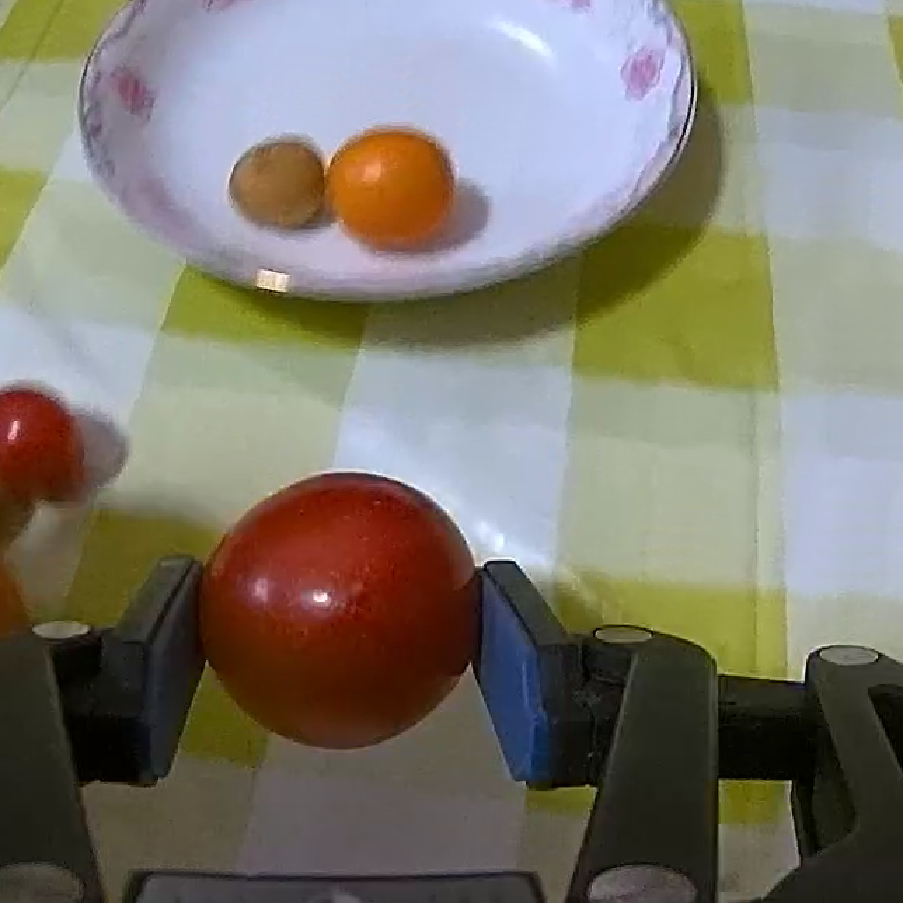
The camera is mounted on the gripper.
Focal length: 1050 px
On a mirror-reversed display of this view, which side of the large red tomato at <340, 609> would the small red tomato at <31, 436> show up on, left or right? right
In a re-render with exponential distance fog, which would show weaker contrast, the small red tomato at <31, 436> or the large red tomato at <340, 609>? the small red tomato
To turn away from the small red tomato at <31, 436>, should the wrist camera pan right or left? right
With only the camera's flash as light, would the small red tomato at <31, 436> receive more flash light than the large red tomato at <340, 609>? no
